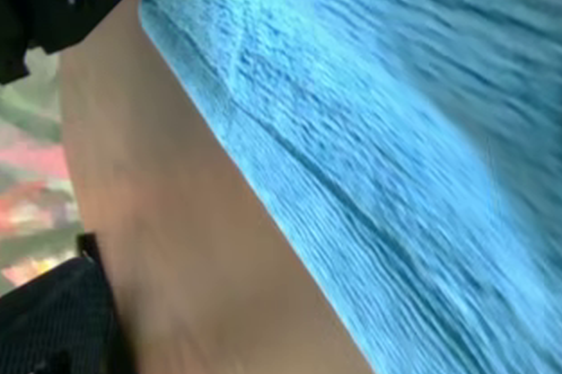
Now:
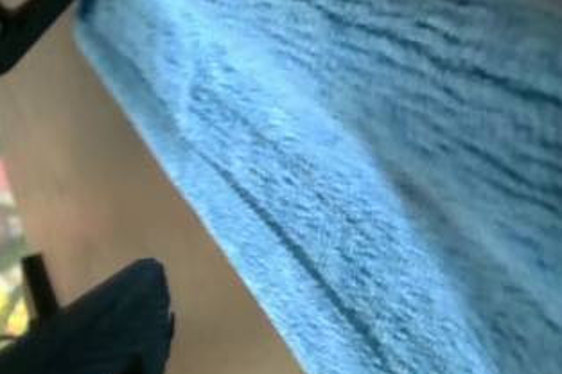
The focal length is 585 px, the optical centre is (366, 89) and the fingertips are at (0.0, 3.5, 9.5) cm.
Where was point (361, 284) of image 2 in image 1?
[393, 208]
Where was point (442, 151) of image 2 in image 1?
[439, 72]
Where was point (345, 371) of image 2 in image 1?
[374, 291]
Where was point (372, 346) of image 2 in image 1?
[406, 262]
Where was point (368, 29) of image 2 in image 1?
out of view
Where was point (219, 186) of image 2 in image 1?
[262, 140]
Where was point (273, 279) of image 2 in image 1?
[307, 218]
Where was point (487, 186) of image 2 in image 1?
[476, 102]
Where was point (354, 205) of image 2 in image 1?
[385, 138]
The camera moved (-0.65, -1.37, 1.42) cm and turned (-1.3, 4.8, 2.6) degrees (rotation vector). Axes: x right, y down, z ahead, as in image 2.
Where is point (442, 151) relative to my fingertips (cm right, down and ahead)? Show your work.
In image 1: (439, 72)
Lens distortion: small
Without the rotation = (439, 72) rotated by (1.3, -4.8, -2.6) degrees = (389, 57)
Parallax in y = 57 - 151 = -94 px
Pixels from centre = 57 - 89 = -32 px
Depth = (focal length · move down - pixels from centre · move ahead) / parallax = (585 · (-1.37) - (-32) · 1.42) / (-94) = (-801.45 - (-45.44)) / (-94) = -756.01 / (-94) = 8.0 cm
Right of the camera = (x - centre x) · depth / focal length = (442 - 366) · 8.0 / 585 = 1.0 cm
Down from the camera = (y - centre y) · depth / focal length = (151 - 89) · 8.0 / 585 = 0.8 cm
Offset = (right, down, depth) - fingertips = (1.0, 0.8, 8.0) - (0.0, 3.5, 9.5) = (1.0, -2.7, -1.5) cm
Would closing now pinch that exact spot? no
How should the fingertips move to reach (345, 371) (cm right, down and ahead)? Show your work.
In image 1: (374, 291)
Lens distortion: small
Without the rotation = (374, 291) rotated by (1.3, -4.8, -2.6) degrees = (334, 277)
Parallax in y = 277 - 371 = -94 px
Pixels from centre = 277 - 89 = 188 px
Depth = (focal length · move down - pixels from centre · move ahead) / parallax = (585 · (-1.37) - 188 · 1.42) / (-94) = (-801.45 - 266.96) / (-94) = -1068.41 / (-94) = 11.4 cm
Right of the camera = (x - centre x) · depth / focal length = (345 - 366) · 11.4 / 585 = -0.4 cm
Down from the camera = (y - centre y) · depth / focal length = (371 - 89) · 11.4 / 585 = 5.5 cm
Offset = (right, down, depth) - fingertips = (-0.4, 5.5, 11.4) - (0.0, 3.5, 9.5) = (-0.4, 2.0, 1.9) cm
Would closing now pinch that exact spot? no
